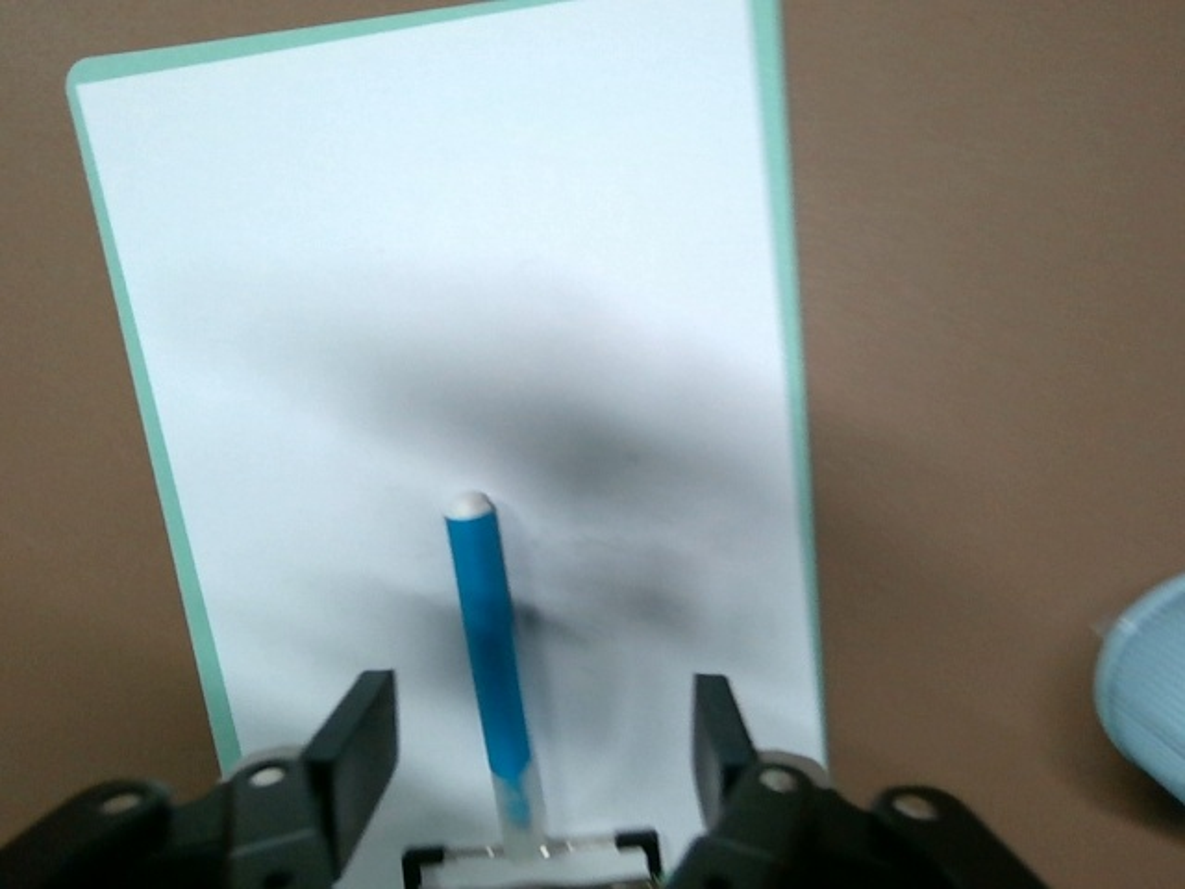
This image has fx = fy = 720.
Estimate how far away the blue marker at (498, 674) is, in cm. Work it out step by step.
Real span ≈ 1.5 cm
Edges: (474, 678), (518, 671)
Span in pixels = sqrt((518 - 474)^2 + (678 - 671)^2) = 45 px
Distance = focal length * real span / span in pixels = 720 * 1.5 / 45 = 24.0 cm
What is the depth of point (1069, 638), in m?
0.248
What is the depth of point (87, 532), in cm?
25.2
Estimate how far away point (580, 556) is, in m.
0.246
